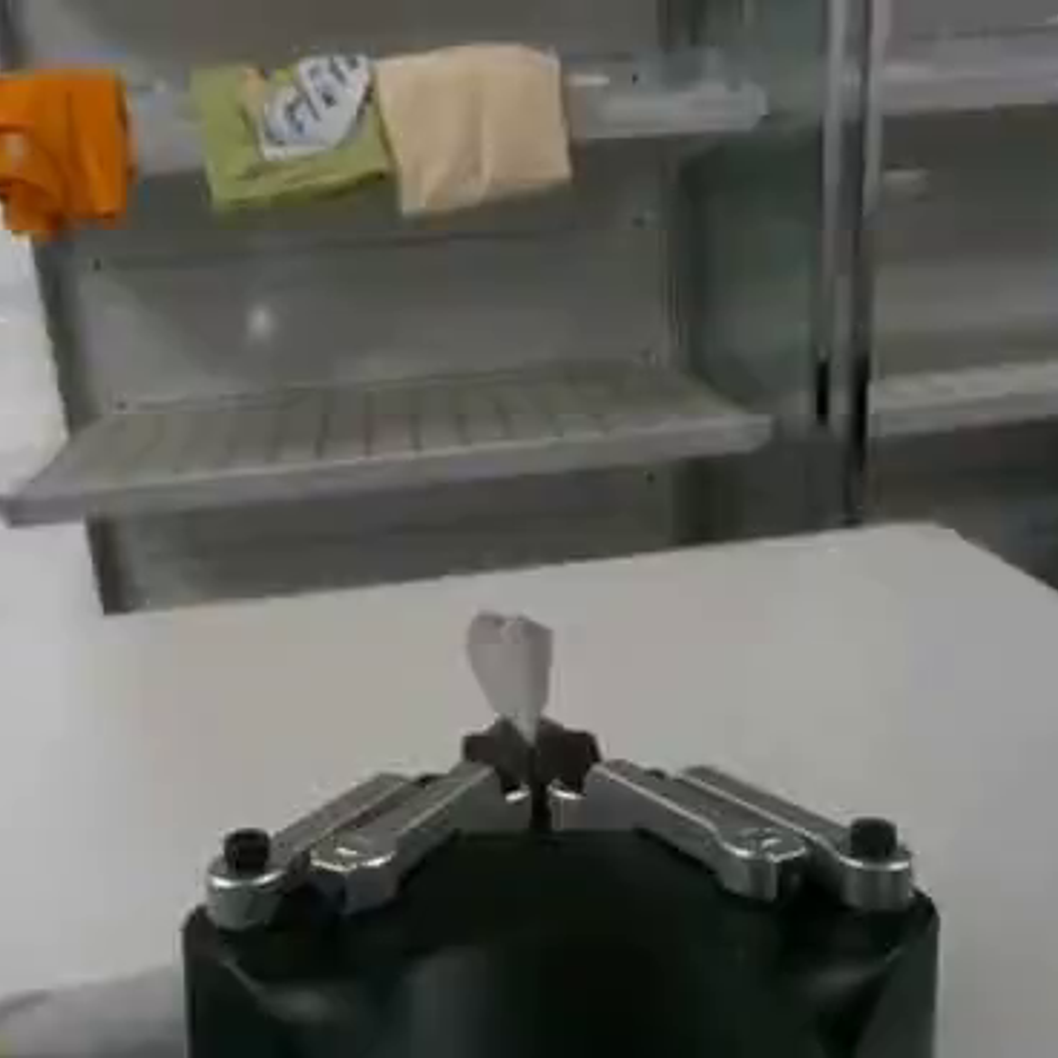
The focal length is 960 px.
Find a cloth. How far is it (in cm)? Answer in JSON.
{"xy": [472, 102], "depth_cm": 99.5}
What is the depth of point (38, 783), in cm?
40.6
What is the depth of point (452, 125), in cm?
99.7
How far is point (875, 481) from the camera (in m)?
1.541
